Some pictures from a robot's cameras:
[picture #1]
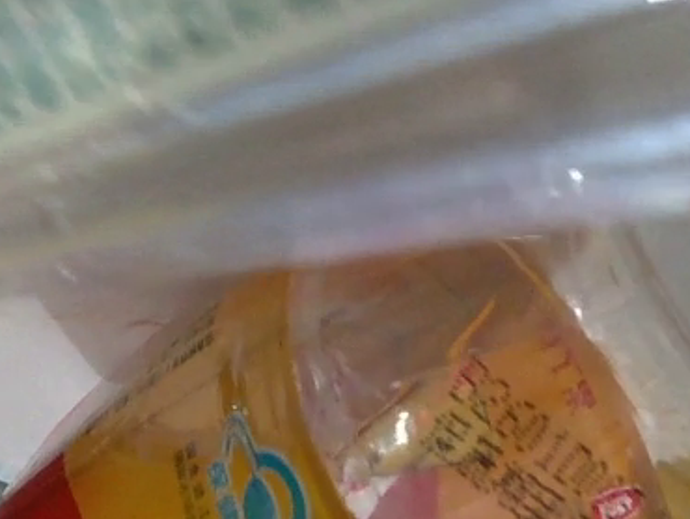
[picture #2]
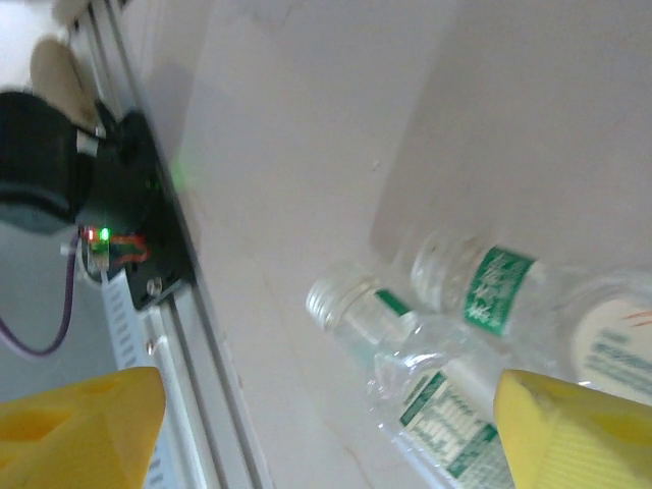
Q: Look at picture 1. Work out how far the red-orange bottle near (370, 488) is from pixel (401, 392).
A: Approx. 11 mm
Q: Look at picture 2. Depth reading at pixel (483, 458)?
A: Approx. 148 mm
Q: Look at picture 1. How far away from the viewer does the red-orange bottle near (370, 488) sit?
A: Approx. 77 mm
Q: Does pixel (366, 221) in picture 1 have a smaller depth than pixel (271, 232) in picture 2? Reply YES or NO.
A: YES
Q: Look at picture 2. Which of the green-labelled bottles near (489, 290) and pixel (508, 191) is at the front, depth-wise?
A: The green-labelled bottles near (489, 290)
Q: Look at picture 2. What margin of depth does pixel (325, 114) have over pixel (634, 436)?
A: Approx. 212 mm
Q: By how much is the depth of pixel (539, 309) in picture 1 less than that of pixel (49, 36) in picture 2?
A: 412 mm
